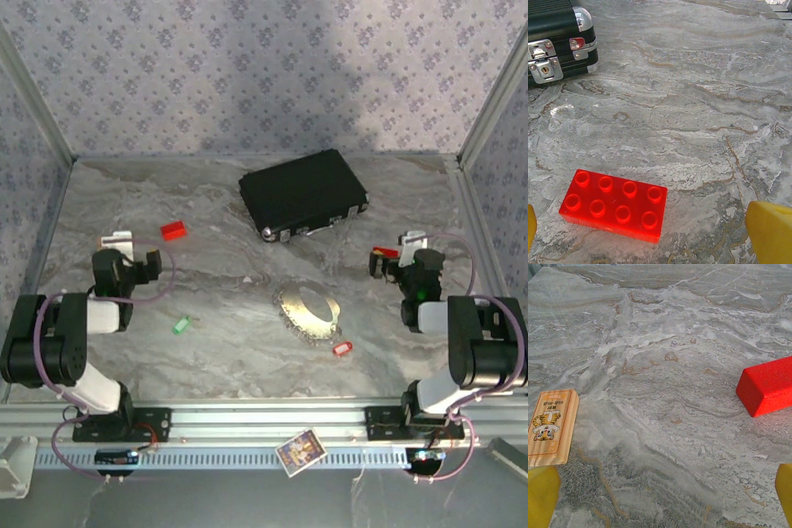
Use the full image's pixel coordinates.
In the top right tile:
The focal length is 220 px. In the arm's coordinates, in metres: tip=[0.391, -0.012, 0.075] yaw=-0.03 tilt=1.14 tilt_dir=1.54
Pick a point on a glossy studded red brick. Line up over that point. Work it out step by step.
Glossy studded red brick: at (614, 205)
Where the gripper would land: (641, 237)
Error right in the picture ≈ -0.016 m
Error up in the picture ≈ 0.019 m
Picture right, in the arm's axes = (cos(yaw), sin(yaw)) = (cos(-0.03), sin(-0.03)) = (1.000, -0.030)
Picture up, in the arm's axes = (-sin(yaw), cos(yaw)) = (0.030, 1.000)
Move = error right * picture right + error up * picture up = -0.016 * (1.000, -0.030) + 0.019 * (0.030, 1.000) = (-0.015, 0.019) m
Goal = tip + move = (0.391, -0.012) + (-0.015, 0.019) = (0.376, 0.007) m
Distance to move = sqrt((-0.015)^2 + 0.019^2) = 0.024 m
Lined up before moving (within 0.02 m)? 0.024 >= 0.02, so no
